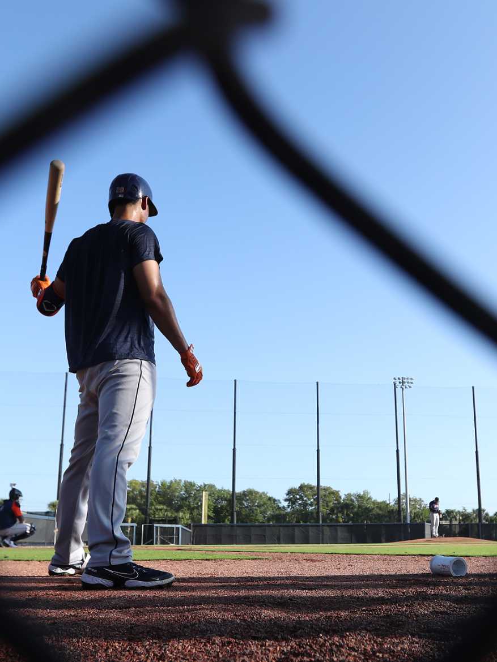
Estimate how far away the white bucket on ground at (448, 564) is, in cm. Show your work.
Endpoints: (429, 564), (467, 568)
Physical size ≈ 20.4 cm
Apparent size = sqrt((467 - 429)^2 + (568 - 564)^2) = 38 px
Focal length ≈ 740 px
Depth = focal length * physical size / apparent size = 740 * 20.4 / 38 = 397.3 cm
